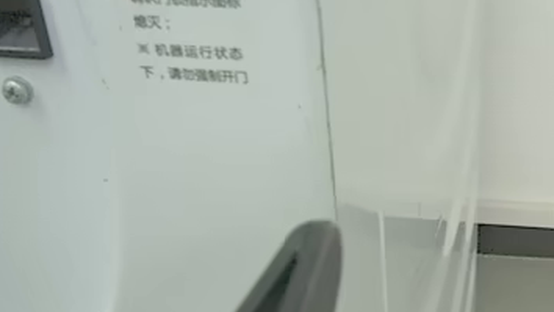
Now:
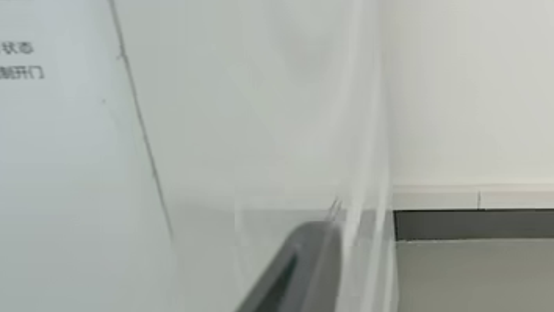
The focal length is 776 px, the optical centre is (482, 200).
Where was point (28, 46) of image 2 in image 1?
[238, 52]
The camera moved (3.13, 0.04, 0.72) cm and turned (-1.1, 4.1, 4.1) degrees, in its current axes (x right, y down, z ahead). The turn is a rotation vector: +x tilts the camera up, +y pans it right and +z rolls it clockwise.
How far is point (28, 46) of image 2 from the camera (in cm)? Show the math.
In image 1: (238, 52)
Lens distortion: small
Without the rotation = (238, 52) rotated by (1.1, -4.1, -4.1) degrees = (164, 53)
Shift in x = 164 − 28 = 136 px
Pixels from centre = 164 − 482 = -318 px
Depth = (focal length × move right − pixels from centre × move ahead) ÷ shift = (776 × 3.13 − (-318) × 0.72) ÷ 136 = (2428.88 − (-228.96)) ÷ 136 = 2657.84 ÷ 136 = 19.5 cm
